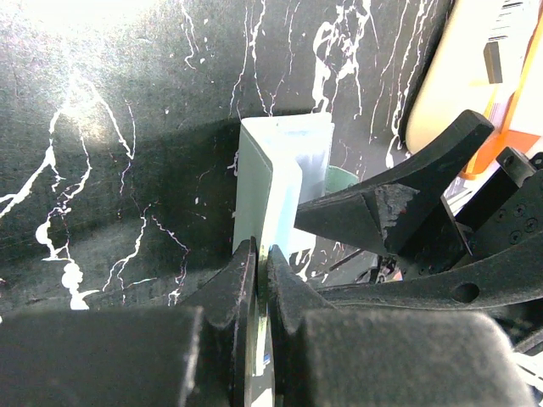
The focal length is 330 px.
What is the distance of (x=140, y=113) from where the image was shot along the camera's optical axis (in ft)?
0.47

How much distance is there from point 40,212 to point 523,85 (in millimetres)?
726

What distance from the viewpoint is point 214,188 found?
0.19 m

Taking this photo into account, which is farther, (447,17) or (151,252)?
(447,17)

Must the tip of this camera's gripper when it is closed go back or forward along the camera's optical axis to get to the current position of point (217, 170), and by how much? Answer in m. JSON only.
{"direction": "forward", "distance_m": 0.039}

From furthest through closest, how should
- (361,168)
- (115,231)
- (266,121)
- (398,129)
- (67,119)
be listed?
(398,129), (361,168), (266,121), (115,231), (67,119)

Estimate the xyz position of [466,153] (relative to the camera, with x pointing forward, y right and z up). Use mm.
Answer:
(176, 107, 28)

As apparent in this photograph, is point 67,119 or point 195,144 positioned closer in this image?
point 67,119

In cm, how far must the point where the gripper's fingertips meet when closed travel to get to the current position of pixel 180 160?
6.1

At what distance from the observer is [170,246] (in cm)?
18.4

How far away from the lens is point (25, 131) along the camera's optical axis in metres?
0.12

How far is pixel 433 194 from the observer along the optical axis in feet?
0.63

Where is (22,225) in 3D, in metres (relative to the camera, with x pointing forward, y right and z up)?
(0.128, -0.094, -0.007)

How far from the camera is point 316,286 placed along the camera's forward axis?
34.1 centimetres

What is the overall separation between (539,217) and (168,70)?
0.17 m

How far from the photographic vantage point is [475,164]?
1.746 feet

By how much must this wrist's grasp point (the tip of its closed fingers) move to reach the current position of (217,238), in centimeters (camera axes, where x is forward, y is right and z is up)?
(6.0, -2.8, -0.2)

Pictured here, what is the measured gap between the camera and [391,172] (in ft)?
0.65

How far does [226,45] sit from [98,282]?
0.13 m

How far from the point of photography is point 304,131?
20.5 cm

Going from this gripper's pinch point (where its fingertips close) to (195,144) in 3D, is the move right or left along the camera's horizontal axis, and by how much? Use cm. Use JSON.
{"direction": "left", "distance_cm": 3.4}

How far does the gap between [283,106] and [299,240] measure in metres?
0.10

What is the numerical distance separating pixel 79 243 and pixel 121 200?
0.086ft

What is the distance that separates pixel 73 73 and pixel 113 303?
0.11 metres

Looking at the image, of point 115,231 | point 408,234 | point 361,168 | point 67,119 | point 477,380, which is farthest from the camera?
point 361,168

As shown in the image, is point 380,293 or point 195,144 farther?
point 195,144

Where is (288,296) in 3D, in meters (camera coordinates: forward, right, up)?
(0.085, 0.006, -0.023)
